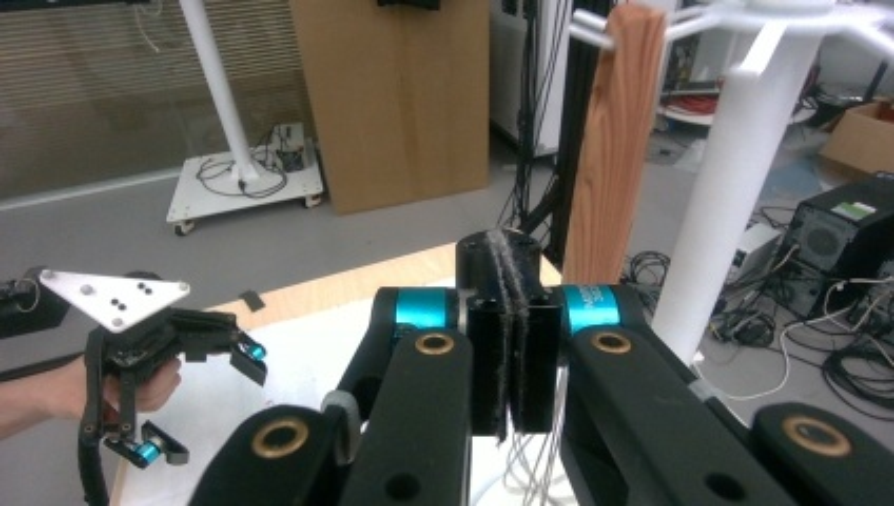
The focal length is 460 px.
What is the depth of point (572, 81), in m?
1.323
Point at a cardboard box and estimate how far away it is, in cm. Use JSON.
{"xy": [395, 57], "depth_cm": 171.8}
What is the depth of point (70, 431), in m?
1.245
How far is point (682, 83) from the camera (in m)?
2.537
